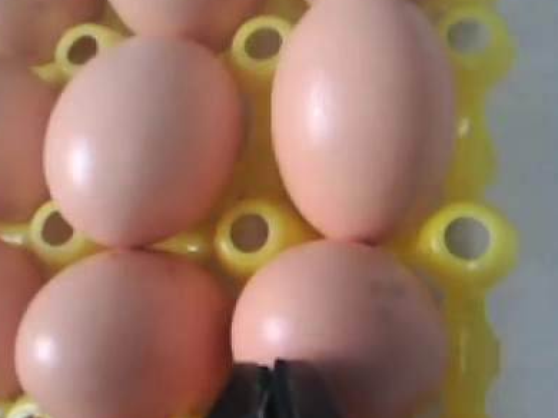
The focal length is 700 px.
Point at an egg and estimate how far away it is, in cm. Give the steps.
Location: (362, 92)
Edge pixels: (272, 115), (454, 115)
Size in pixels = 454 - 272 = 182 px
True size ≈ 3.7 cm
Depth = focal length × true size / size in pixels = 700 × 3.7 / 182 = 14.2 cm
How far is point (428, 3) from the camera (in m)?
0.17
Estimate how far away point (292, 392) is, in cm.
10.2
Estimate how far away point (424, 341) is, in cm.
13.0
